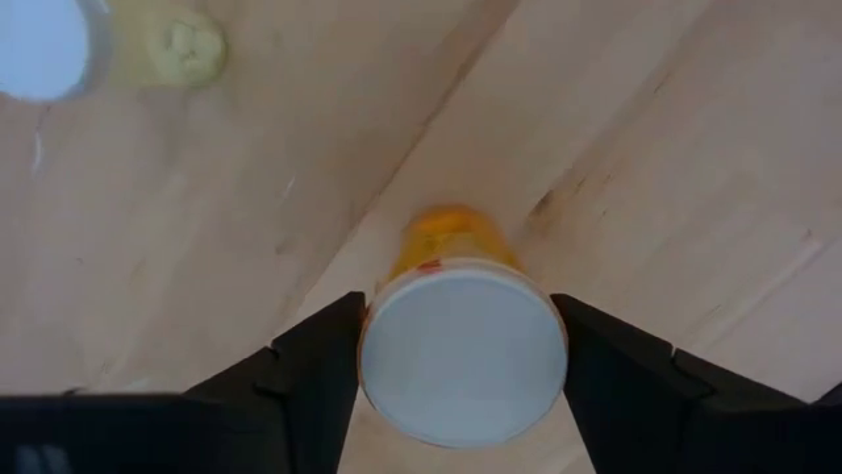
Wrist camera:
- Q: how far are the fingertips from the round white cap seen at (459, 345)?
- 1.7 centimeters.
